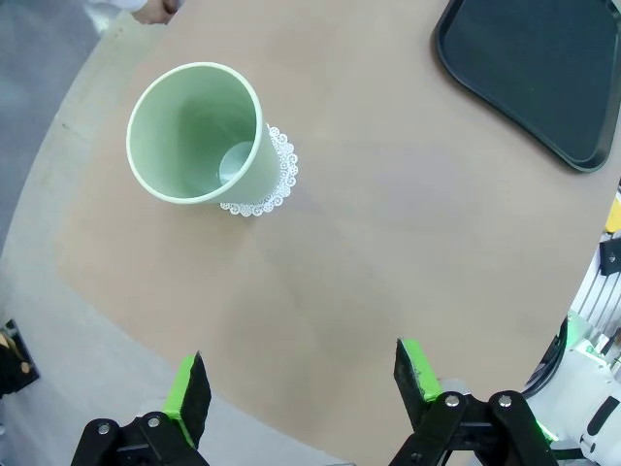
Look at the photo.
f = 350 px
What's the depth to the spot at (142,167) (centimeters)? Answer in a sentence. It's 20.5 centimetres away.
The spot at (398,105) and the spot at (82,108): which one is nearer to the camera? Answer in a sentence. The nearer one is the spot at (398,105).
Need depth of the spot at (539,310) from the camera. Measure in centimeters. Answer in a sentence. It's about 34.0 centimetres away.
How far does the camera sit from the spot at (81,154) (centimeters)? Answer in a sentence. It's 124.4 centimetres away.
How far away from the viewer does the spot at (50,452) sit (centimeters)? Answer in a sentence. It's about 126.2 centimetres away.
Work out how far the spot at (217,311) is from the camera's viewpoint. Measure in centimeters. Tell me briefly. Roughly 35.5 centimetres.
